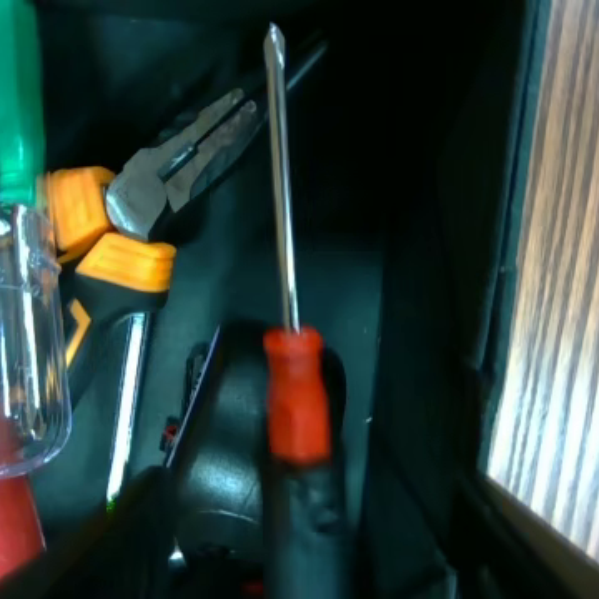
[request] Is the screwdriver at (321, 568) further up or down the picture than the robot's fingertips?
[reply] down
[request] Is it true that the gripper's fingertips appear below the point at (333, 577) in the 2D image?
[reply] no
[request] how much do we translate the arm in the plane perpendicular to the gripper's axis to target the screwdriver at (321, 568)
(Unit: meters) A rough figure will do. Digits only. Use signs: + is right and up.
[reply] 0.00, -0.02
